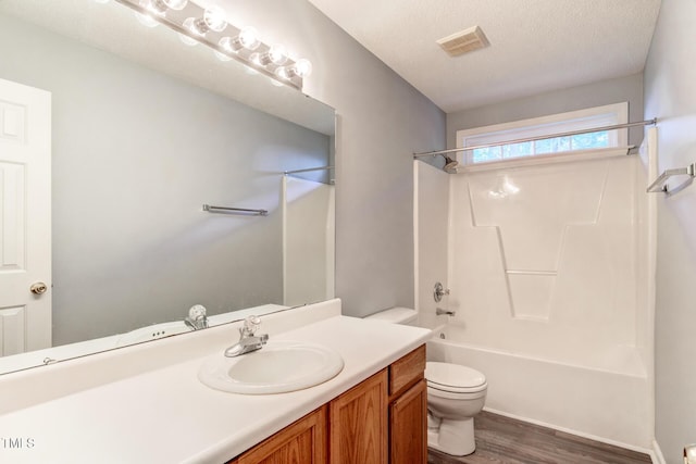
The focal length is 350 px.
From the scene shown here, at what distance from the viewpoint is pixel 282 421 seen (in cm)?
81

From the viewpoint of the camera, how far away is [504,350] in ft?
8.57

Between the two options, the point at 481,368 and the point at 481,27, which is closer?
the point at 481,27

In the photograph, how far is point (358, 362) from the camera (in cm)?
115

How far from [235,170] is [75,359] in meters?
0.82

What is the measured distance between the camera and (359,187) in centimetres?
212

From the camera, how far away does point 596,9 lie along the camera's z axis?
1.84 meters

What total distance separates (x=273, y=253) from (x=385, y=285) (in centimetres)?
98

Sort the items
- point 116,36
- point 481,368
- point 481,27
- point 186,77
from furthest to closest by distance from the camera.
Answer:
point 481,368, point 481,27, point 186,77, point 116,36

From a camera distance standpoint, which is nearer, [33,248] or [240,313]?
[33,248]

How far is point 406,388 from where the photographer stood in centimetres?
140

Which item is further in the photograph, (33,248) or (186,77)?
(186,77)

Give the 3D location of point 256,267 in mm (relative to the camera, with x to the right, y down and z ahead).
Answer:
(-397, 155, 1515)

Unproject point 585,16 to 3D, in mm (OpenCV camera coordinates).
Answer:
(1290, -1169, 1903)

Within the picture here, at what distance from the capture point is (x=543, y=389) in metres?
2.28

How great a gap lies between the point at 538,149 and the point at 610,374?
5.96 feet

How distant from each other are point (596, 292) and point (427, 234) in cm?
133

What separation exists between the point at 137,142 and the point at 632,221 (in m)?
3.13

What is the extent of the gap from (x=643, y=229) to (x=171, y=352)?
3.01 metres

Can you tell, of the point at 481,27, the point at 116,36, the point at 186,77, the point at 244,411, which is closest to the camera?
the point at 244,411

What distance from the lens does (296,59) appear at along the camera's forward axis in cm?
171

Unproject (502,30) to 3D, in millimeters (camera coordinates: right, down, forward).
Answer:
(901, -1170, 2039)

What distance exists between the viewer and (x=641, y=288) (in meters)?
2.48
